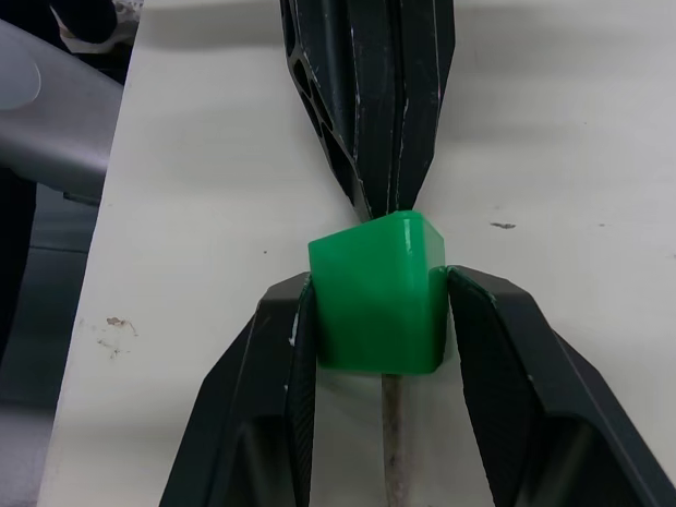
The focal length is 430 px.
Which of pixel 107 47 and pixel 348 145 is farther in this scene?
pixel 107 47

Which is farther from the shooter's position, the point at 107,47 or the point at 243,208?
the point at 107,47

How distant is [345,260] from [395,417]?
0.121 ft

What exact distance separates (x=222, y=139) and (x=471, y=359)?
83 mm

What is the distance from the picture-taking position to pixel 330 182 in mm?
111

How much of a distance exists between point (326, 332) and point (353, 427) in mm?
22

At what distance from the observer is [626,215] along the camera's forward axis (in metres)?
0.112

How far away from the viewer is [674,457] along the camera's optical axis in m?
0.094

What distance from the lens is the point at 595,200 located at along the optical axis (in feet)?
0.371

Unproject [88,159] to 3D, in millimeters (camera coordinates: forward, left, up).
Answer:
(271, 159, 60)

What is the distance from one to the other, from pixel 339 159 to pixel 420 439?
6.5 cm

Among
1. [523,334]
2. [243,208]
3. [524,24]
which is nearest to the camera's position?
[523,334]

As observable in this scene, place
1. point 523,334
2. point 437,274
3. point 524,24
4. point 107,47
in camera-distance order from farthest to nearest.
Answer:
point 107,47 → point 524,24 → point 437,274 → point 523,334

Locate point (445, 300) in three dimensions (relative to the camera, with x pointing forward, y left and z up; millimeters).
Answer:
(92, -23, -10)

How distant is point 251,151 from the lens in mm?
114

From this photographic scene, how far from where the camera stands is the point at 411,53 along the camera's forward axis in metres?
0.086

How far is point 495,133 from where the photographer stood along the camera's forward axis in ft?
0.387

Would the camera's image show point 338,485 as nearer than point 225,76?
Yes

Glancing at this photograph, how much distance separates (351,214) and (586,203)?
0.063 meters

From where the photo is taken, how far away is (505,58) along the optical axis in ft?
0.415

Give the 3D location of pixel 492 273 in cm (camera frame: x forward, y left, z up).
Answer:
(10.5, -3.8, -0.5)

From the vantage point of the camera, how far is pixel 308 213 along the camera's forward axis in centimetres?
10.8

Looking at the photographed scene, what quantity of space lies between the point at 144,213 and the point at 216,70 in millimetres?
46
